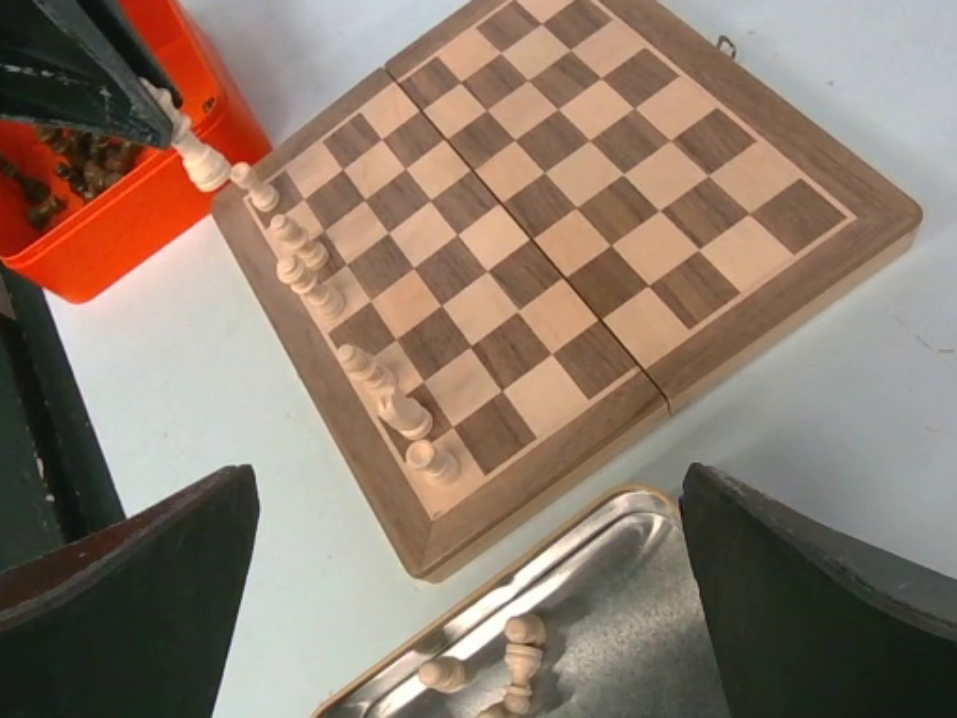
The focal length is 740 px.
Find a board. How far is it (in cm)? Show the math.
Location: (570, 215)
Edge pixels: (310, 394), (753, 79)
Apparent size = sqrt((753 - 310)^2 + (394 - 79)^2) = 544 px
True size: about 28.4 cm
Depth = focal length * true size / apparent size = 740 * 28.4 / 544 = 38.6 cm
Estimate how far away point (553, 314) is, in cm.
36.3
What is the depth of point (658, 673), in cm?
31.3
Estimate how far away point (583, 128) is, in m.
0.40
